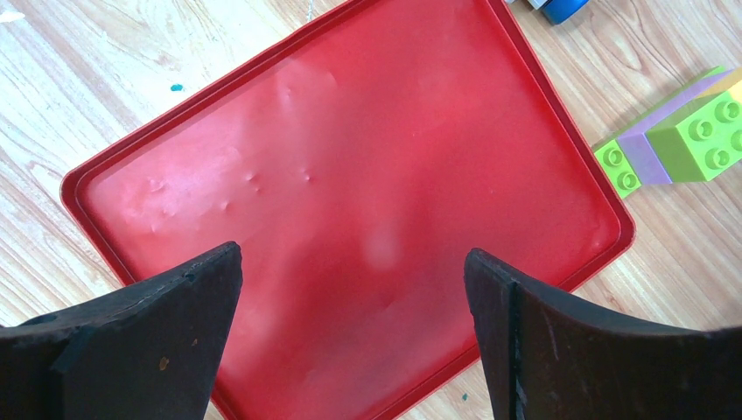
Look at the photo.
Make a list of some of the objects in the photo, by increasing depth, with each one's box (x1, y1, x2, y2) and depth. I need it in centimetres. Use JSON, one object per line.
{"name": "toy building block", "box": [647, 92, 742, 182], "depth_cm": 17.4}
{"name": "toy building block", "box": [618, 72, 729, 185], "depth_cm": 20.1}
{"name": "red tray", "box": [62, 0, 634, 420], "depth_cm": 20.6}
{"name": "toy building block", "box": [595, 140, 641, 199], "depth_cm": 21.1}

